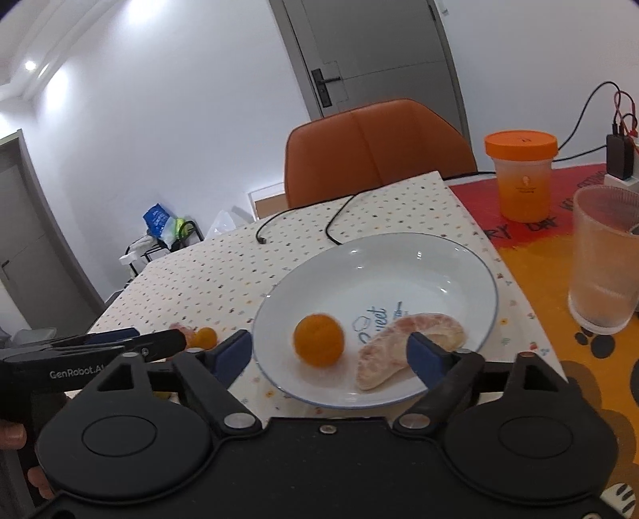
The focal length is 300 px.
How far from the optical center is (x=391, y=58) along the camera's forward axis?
1.333 meters

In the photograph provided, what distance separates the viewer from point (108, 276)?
229.4 cm

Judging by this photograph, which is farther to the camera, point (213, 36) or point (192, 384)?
point (213, 36)

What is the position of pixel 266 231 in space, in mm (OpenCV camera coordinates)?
(-116, -60, 547)

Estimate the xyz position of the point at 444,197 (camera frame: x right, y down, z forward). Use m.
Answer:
(0.185, -0.105, 0.444)

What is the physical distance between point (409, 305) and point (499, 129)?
1.287 m

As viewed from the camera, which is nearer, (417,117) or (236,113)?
(417,117)

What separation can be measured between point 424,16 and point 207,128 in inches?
57.46

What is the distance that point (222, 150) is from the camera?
1687 millimetres

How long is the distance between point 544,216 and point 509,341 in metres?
0.223

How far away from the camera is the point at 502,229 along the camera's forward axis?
1.090 ft

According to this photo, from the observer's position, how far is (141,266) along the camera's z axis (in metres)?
1.991

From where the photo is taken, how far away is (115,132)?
62.45 inches

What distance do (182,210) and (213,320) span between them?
1853 mm

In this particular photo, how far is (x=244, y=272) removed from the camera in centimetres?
43.6

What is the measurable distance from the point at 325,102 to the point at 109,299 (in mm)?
2669

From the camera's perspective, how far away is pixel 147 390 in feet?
0.204

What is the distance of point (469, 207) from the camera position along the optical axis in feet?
1.324

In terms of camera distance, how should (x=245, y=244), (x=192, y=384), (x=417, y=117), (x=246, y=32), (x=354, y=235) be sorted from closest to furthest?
(x=192, y=384) → (x=354, y=235) → (x=245, y=244) → (x=417, y=117) → (x=246, y=32)

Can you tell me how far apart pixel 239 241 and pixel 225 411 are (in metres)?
0.519

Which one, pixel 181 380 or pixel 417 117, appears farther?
pixel 417 117

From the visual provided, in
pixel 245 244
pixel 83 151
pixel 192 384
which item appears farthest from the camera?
pixel 83 151

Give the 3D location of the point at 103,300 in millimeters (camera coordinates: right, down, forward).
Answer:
(-2251, 366, 2345)
